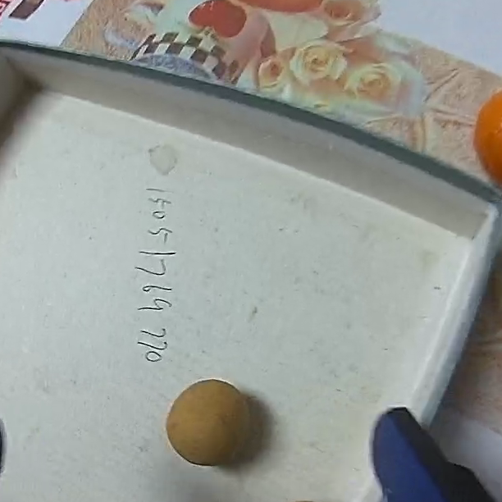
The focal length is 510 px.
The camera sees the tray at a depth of 15.6cm.
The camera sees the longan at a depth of 13.9cm.
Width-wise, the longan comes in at 2.4cm.
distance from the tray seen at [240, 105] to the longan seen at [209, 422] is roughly 9.9cm
